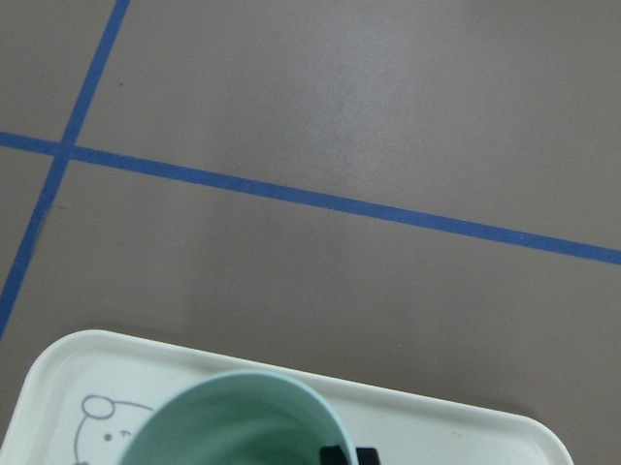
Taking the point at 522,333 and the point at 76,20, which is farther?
the point at 76,20

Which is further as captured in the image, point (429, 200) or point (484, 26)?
point (484, 26)

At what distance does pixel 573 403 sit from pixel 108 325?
277mm

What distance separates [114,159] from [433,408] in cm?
24.8

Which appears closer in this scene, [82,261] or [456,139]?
[82,261]

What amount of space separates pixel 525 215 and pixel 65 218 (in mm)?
293

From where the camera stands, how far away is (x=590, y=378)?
0.878 ft

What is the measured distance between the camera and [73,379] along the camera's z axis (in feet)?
0.811

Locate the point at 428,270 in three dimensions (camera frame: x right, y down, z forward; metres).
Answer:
(0.074, 0.025, 0.280)

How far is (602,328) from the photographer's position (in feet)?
0.906

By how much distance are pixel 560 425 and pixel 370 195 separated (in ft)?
0.577

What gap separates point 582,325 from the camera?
0.906 feet

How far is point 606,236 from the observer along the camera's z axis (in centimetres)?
29.3

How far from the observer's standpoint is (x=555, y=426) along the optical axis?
25.8cm

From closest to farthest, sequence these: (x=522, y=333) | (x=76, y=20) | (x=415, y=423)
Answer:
(x=415, y=423)
(x=522, y=333)
(x=76, y=20)

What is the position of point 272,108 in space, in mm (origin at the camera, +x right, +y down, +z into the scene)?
(-26, -84, 305)

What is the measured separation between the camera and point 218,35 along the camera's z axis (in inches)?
12.52

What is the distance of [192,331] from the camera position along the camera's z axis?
262 millimetres

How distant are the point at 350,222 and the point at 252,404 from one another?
0.444ft

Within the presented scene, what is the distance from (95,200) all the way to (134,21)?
0.135 meters

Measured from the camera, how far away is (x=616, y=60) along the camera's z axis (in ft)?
1.086

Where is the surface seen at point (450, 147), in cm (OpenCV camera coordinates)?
(9.5, -5.6, 30.4)

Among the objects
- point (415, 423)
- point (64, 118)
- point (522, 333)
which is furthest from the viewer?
point (64, 118)
